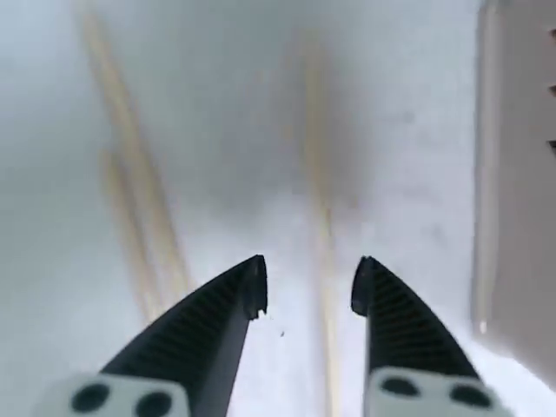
Give the depth of the spot at x=440, y=368 relative to the camera. Reply in plain English.
Answer:
The range from the camera to the spot at x=440, y=368 is 3 inches.
Need to know if the spot at x=351, y=354 is further from the camera than the spot at x=52, y=179. Return a boolean.
Answer:
True
I'd like the distance from the camera to the spot at x=300, y=91. Reply in plain English.
Answer:
The distance between the lens and the spot at x=300, y=91 is 7 inches.
quick q: the spot at x=198, y=131 under 8 inches from the cam? Return a boolean.
Answer:
True
